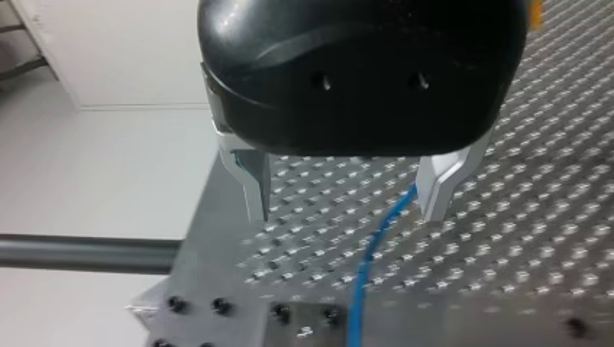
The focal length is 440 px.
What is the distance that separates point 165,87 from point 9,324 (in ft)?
2.935

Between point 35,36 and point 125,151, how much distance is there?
494 millimetres

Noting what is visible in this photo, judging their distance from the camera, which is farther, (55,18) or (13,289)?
(55,18)

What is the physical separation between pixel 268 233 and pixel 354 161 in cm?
9.9

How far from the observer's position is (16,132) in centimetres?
167.4

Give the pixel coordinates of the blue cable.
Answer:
[361,281]

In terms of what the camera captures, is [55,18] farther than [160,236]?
Yes

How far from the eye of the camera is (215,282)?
0.989 feet

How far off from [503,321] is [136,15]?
1470 mm

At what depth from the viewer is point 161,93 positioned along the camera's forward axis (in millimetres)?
1630

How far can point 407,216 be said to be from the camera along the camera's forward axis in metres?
0.326

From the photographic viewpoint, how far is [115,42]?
1.496m

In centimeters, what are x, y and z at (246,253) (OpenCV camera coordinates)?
(-4.6, 5.1, 31.6)

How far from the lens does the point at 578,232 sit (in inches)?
11.81

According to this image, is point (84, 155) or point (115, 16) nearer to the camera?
point (115, 16)

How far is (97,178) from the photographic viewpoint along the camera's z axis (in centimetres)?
144.6

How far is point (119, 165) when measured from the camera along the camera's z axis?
4.849 feet

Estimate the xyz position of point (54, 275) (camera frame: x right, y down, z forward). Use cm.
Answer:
(-70.9, 25.6, 122.4)
